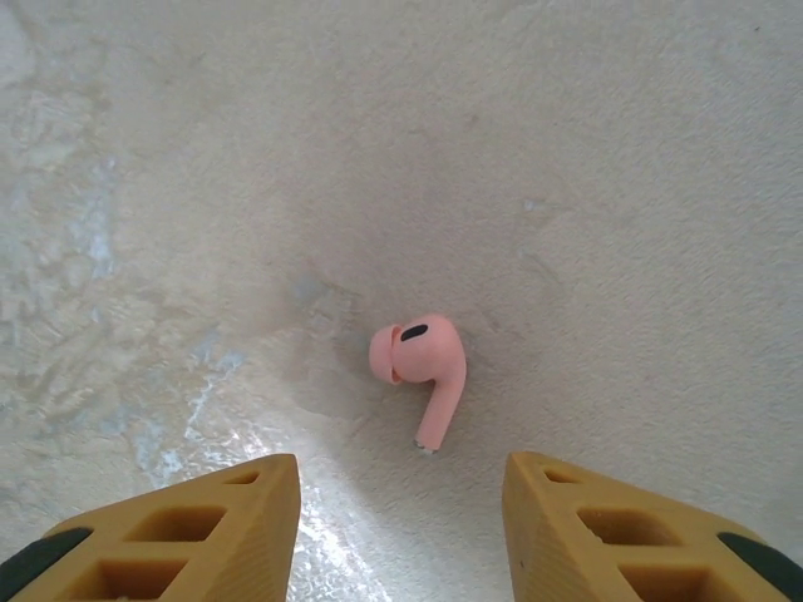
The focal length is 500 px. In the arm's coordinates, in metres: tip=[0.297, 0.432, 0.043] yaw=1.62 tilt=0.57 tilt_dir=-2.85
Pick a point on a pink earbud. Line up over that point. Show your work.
Pink earbud: pixel (419, 351)
Where the gripper would land: (419, 447)
Error right in the image ≈ 0.002 m
Error up in the image ≈ 0.023 m
Image right, in the arm's axes = (cos(yaw), sin(yaw)) = (cos(1.62), sin(1.62)) = (-0.049, 0.999)
Image up, in the arm's axes = (-sin(yaw), cos(yaw)) = (-0.999, -0.049)
Move = error right × image right + error up × image up = 0.002 × (-0.049, 0.999) + 0.023 × (-0.999, -0.049) = (-0.023, 0.001) m
Target = tip + move = (0.297, 0.432) + (-0.023, 0.001) = (0.274, 0.433) m
Distance to move = √((-0.023)² + 0.001²) = 0.023 m
Already lined up (within 0.02 m)? 0.023 ≥ 0.02, so no
